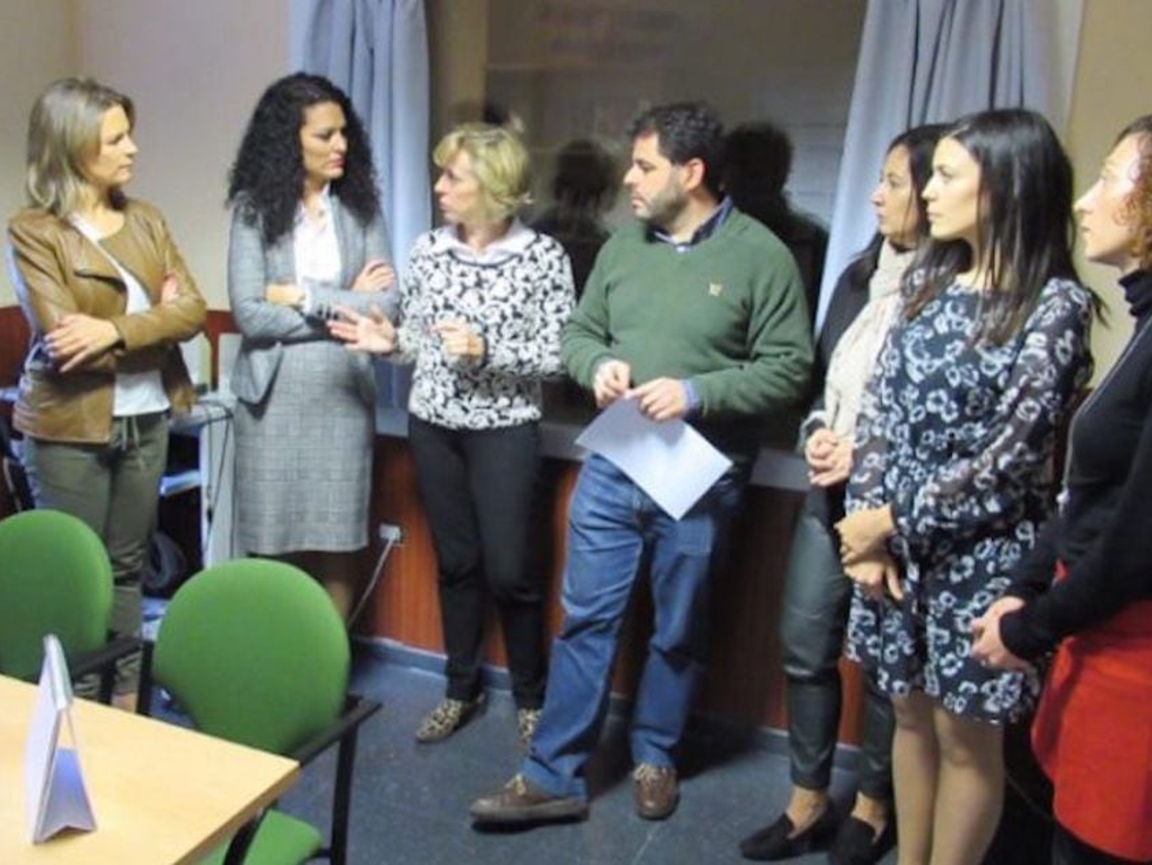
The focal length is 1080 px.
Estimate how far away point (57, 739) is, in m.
1.139
